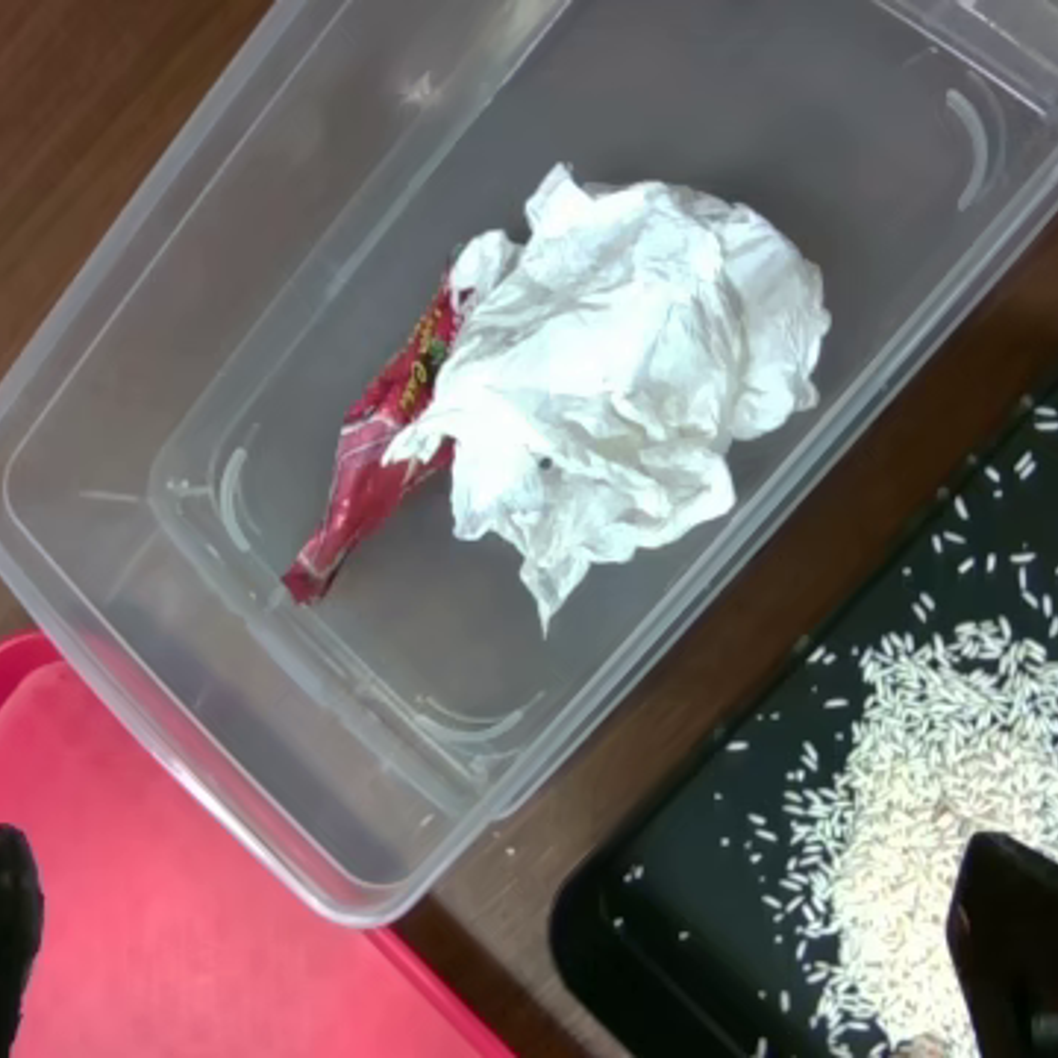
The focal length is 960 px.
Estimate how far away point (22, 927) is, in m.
0.092
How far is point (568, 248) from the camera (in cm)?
30.8
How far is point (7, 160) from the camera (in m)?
0.406
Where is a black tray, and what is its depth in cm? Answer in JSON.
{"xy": [674, 965], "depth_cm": 31.3}
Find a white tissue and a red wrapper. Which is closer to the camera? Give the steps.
White tissue: pixel (636, 348), depth ≈ 29.2 cm
Red wrapper: pixel (374, 483), depth ≈ 32.9 cm
Comparison: 29.2 < 32.9
Closer: white tissue
